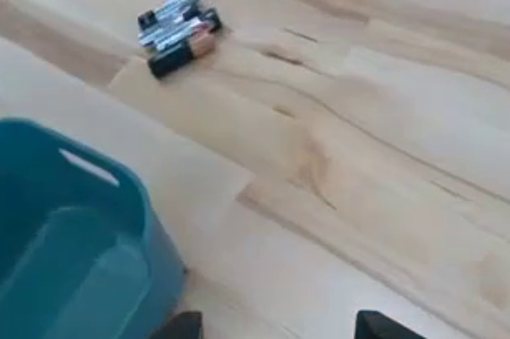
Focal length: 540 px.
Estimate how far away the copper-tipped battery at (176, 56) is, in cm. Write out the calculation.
Actual size: about 4.9 cm
Edge pixels: (152, 69), (214, 37)
Apparent size = sqrt((214 - 152)^2 + (69 - 37)^2) = 70 px
Depth = focal length * actual size / apparent size = 540 * 4.9 / 70 = 37.8 cm
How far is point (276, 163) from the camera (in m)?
0.331
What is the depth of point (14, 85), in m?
0.448
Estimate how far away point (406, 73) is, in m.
0.327
